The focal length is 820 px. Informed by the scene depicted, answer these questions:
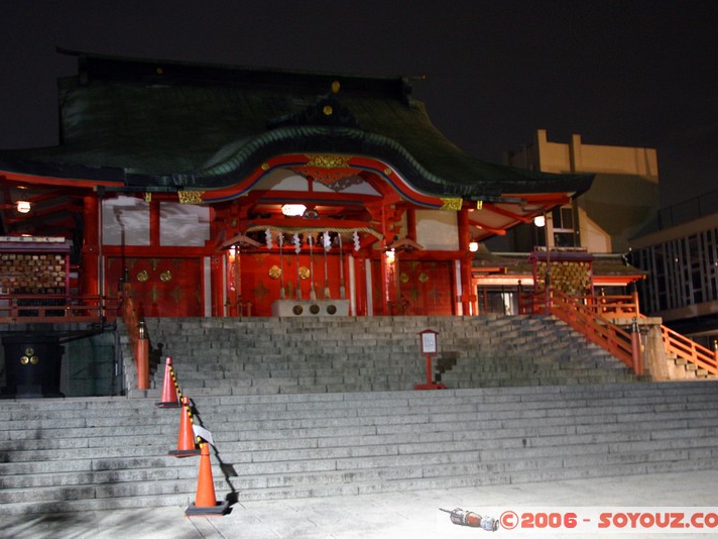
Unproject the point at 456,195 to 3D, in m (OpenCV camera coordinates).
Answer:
(2.39, -1.83, 20.21)

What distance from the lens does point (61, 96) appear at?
24.6 meters

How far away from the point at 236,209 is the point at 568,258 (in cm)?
907

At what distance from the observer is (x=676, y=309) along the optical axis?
31.4 m

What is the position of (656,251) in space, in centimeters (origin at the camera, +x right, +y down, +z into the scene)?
(1195, -71, 3310)

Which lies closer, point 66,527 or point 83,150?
point 66,527

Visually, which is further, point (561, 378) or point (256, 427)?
point (561, 378)

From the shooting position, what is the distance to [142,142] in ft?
69.2

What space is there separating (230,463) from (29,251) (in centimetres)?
953

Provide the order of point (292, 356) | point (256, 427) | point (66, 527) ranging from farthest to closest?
point (292, 356) → point (256, 427) → point (66, 527)

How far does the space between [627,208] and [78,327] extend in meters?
27.1

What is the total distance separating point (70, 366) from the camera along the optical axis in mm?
15676

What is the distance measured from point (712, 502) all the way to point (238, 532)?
16.4ft

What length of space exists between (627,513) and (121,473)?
5.62m

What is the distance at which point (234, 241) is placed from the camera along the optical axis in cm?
1935

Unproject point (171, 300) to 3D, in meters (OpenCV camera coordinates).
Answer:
(-4.68, 0.77, 20.41)

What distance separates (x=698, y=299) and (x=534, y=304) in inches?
505

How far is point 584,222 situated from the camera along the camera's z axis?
116ft

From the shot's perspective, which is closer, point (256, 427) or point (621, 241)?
point (256, 427)

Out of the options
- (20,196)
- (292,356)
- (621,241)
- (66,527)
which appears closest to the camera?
(66,527)

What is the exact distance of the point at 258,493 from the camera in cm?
942

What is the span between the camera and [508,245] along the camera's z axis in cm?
3765

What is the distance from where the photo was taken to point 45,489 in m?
9.19
